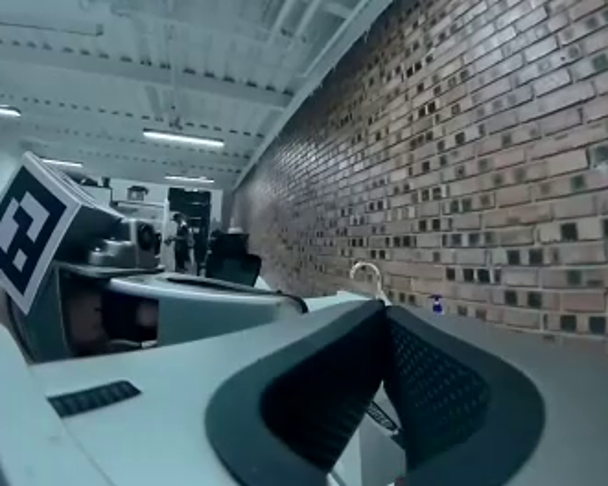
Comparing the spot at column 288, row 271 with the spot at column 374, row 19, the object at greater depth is the spot at column 288, row 271.
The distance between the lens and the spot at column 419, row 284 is 3.5 feet.
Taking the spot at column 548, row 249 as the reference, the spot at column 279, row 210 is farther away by 8.1 feet.
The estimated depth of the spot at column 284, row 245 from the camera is 9.2 feet.
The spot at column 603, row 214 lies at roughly 1.4 feet from the camera.
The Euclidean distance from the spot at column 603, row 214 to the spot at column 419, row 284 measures 2.4 feet.
